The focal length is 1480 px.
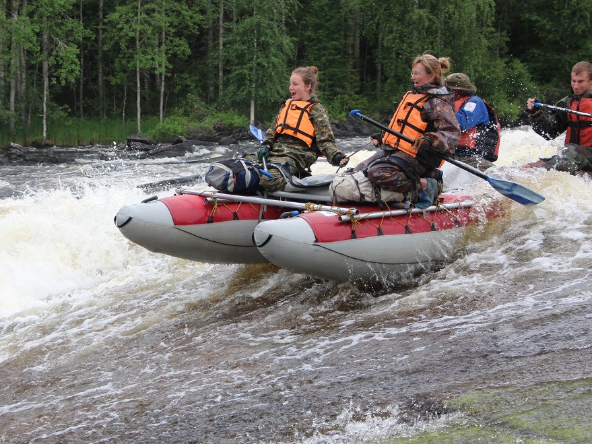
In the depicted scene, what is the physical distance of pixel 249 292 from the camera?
11374 mm

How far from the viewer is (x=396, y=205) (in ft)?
34.8

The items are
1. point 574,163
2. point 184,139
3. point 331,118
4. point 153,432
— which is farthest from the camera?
point 331,118

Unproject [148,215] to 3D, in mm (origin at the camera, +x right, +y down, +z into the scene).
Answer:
(-1086, -45, 10841)

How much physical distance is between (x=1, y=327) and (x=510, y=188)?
3971 mm

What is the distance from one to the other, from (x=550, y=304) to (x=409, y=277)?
2.03 m

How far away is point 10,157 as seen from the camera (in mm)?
34064

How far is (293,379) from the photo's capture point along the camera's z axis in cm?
767

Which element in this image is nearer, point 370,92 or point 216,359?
point 216,359

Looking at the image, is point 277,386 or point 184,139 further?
point 184,139

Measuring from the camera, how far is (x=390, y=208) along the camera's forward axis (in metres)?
10.6

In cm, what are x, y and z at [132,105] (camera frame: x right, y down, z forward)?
(-586, -417, 5270)

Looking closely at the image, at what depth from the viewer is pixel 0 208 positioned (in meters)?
18.1

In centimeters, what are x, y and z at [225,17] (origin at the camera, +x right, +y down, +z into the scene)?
(-249, -719, 5189)

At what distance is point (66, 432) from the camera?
7.08 meters

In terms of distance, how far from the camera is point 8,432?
7.26 meters

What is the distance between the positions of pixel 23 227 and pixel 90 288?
9.46 ft

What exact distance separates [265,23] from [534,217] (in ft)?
111

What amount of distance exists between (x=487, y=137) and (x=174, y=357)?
4960 mm

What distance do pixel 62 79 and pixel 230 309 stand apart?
30.7 metres

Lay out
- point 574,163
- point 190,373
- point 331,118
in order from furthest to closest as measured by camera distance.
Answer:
point 331,118 → point 574,163 → point 190,373

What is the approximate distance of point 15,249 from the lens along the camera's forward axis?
1438 centimetres

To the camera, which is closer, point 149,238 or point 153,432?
point 153,432
